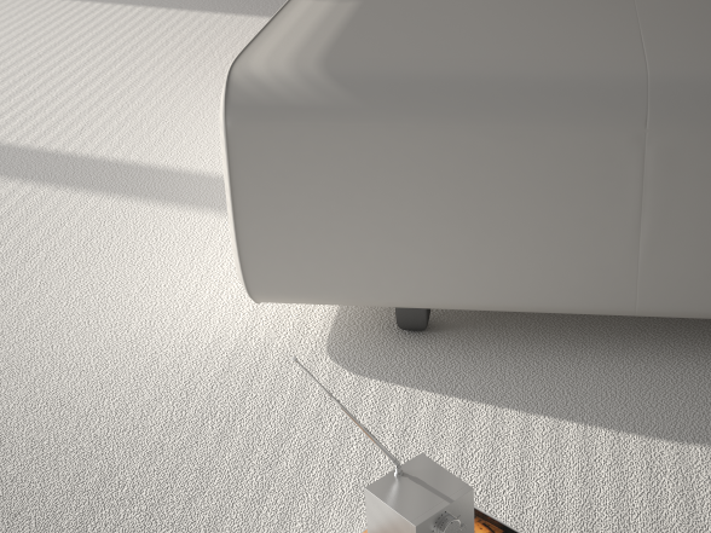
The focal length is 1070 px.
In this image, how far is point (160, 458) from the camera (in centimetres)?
170

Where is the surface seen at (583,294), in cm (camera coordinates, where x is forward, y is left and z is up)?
(176, -38, -5)

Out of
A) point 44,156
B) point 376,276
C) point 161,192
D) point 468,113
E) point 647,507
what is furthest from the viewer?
point 44,156

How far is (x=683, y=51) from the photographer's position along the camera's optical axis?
5.52 ft

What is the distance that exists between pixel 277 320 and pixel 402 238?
0.37 m

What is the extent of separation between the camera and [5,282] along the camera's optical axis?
88.0 inches

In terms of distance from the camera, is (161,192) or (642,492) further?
(161,192)

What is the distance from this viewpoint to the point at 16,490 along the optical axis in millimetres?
1661

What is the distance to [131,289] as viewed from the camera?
2176 millimetres

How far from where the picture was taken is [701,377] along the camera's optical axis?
1.78 metres

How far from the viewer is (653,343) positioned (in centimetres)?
188

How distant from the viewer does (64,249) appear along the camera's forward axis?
2.35 meters

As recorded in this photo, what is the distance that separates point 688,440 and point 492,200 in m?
0.48

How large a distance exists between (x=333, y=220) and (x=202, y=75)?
1.70 metres

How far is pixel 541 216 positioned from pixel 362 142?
0.31m

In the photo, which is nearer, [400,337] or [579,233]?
[579,233]

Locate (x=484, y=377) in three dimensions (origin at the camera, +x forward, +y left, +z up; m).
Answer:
(1.82, -0.22, -0.19)

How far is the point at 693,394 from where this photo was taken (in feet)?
5.71

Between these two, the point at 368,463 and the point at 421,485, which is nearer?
the point at 421,485

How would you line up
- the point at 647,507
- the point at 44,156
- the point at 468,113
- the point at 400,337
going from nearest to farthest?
the point at 647,507 < the point at 468,113 < the point at 400,337 < the point at 44,156

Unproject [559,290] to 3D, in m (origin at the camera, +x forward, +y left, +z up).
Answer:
(1.77, -0.34, -0.04)

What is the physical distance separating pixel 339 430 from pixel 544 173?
20.6 inches

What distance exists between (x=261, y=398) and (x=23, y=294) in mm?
642
